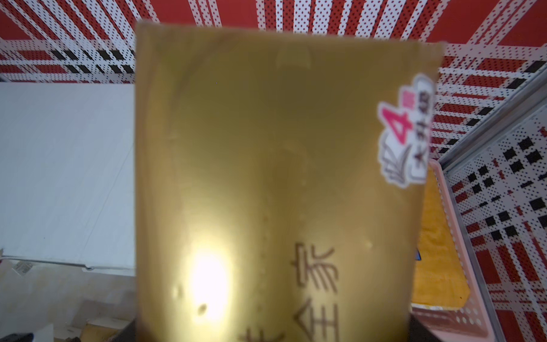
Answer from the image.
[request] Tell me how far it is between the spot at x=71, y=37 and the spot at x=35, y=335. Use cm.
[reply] Best guess: 49 centimeters.
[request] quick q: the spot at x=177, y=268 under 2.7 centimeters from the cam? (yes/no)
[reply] No.
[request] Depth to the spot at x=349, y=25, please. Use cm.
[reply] The camera is 37 centimeters from the spot at x=349, y=25.
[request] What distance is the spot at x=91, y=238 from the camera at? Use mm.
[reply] Approximately 168 millimeters.
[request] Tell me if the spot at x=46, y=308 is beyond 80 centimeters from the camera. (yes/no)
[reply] No.
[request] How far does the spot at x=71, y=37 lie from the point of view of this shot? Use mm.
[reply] Looks like 411 millimeters.
